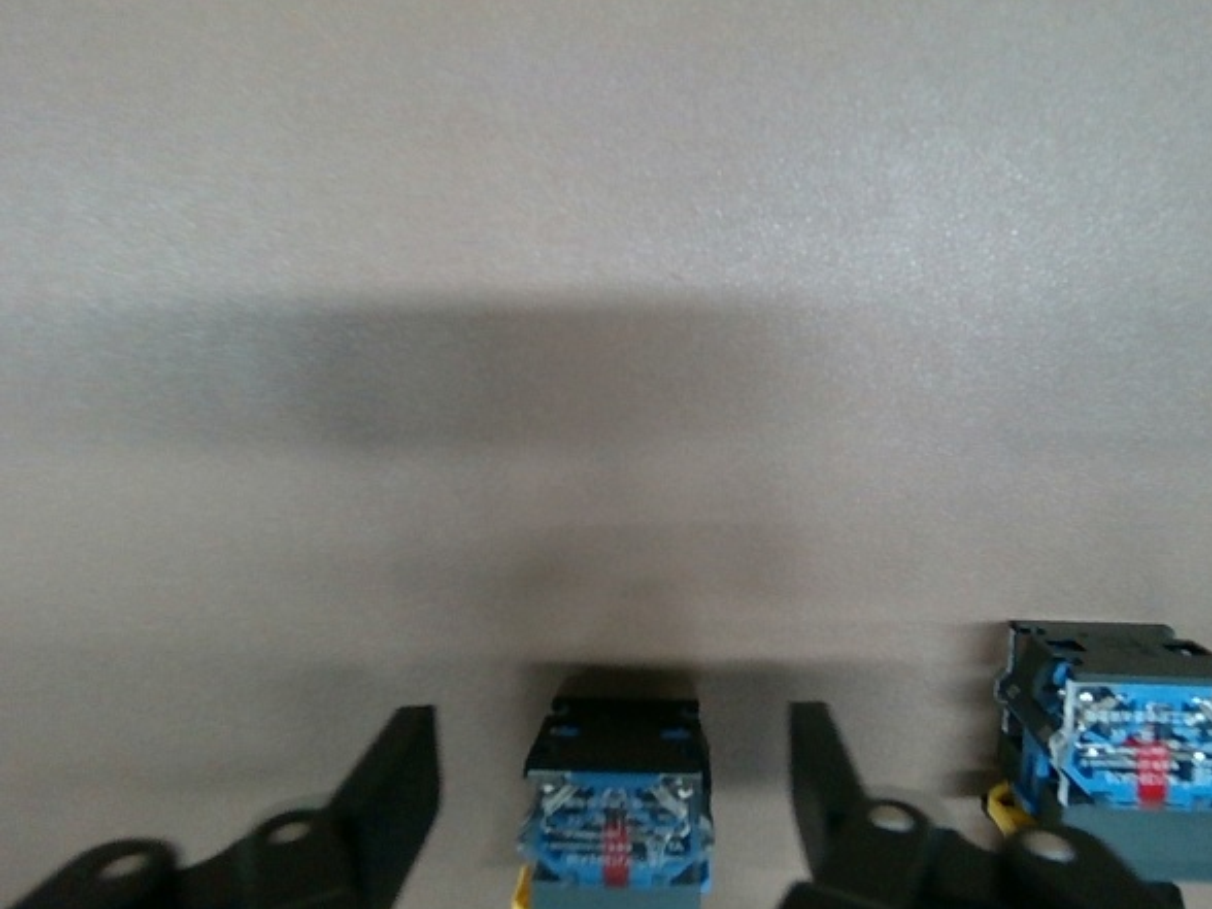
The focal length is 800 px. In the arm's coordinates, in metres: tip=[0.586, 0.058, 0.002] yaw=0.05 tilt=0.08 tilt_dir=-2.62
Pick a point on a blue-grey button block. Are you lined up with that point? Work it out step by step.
Blue-grey button block: at (621, 821)
Where the gripper would land: (611, 732)
Gap right in the image ≈ 0.004 m
Gap up in the image ≈ -0.006 m
Image right, in the arm's axes = (cos(yaw), sin(yaw)) = (cos(0.05), sin(0.05)) = (0.999, 0.050)
Image up, in the arm's axes = (-sin(yaw), cos(yaw)) = (-0.050, 0.999)
Move = gap right * image right + gap up * image up = 0.004 * (0.999, 0.050) + (-0.006) * (-0.050, 0.999) = (0.004, -0.006) m
New position = tip + move = (0.586, 0.058) + (0.004, -0.006) = (0.590, 0.052) m
Length of the move = sqrt(0.004^2 + (-0.006)^2) = 0.007 m
Lined up (within 0.02 m)? 0.007 < 0.02, so yes
